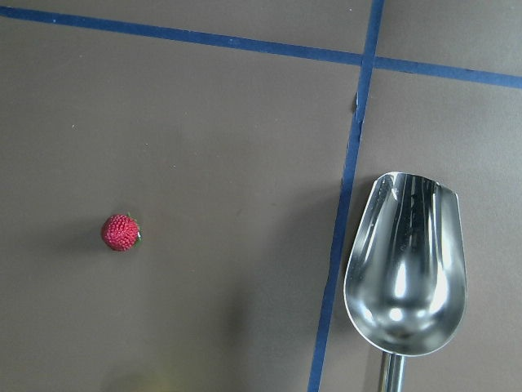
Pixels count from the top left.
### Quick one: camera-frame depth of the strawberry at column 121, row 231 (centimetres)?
32.5cm

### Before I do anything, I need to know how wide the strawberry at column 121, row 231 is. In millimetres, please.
32mm

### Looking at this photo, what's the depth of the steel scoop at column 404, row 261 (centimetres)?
31.7cm

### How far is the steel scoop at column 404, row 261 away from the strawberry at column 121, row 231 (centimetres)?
24.2cm

